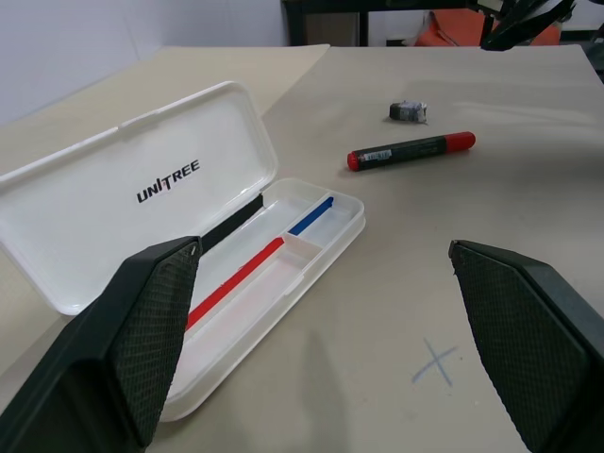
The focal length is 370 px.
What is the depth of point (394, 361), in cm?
19.7
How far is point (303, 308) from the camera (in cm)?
23.0
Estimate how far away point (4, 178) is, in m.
0.167
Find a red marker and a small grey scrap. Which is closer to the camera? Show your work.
Red marker: at (411, 152), depth ≈ 33.7 cm
Small grey scrap: at (408, 110), depth ≈ 40.9 cm
Comparison: 33.7 < 40.9
Closer: red marker
